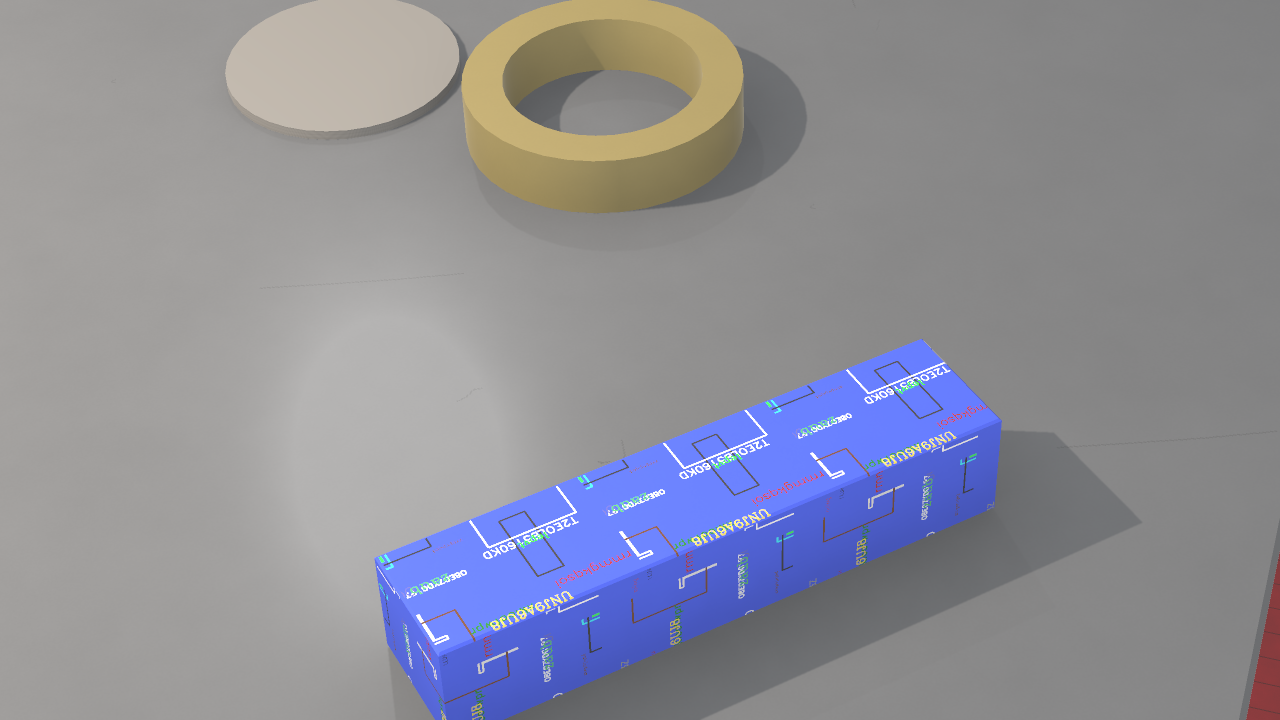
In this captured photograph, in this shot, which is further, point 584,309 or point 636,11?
point 636,11

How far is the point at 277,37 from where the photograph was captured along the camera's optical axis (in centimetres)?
100.3

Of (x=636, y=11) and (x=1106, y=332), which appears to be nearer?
(x=1106, y=332)

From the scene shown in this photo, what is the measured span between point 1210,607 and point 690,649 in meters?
0.160

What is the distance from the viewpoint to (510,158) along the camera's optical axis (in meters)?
0.916

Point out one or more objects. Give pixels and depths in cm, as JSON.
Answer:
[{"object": "coaster", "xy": [342, 68], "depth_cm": 98.5}]

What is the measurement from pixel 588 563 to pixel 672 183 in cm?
22.6

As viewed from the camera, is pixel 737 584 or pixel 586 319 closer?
pixel 737 584

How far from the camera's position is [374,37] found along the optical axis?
1.001 m

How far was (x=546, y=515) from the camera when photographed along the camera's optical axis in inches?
29.36

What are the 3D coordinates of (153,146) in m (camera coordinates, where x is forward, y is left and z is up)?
(0.958, 0.187, 0.082)

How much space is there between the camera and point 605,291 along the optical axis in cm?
88.4

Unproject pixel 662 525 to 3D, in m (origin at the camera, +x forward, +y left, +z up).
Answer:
(0.741, -0.007, -0.049)

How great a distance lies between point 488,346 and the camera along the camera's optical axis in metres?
0.864

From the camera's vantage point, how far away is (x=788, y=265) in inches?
35.10

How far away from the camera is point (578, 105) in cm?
96.8

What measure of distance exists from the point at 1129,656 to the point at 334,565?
0.249 m

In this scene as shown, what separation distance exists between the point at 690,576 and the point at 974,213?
0.233 metres
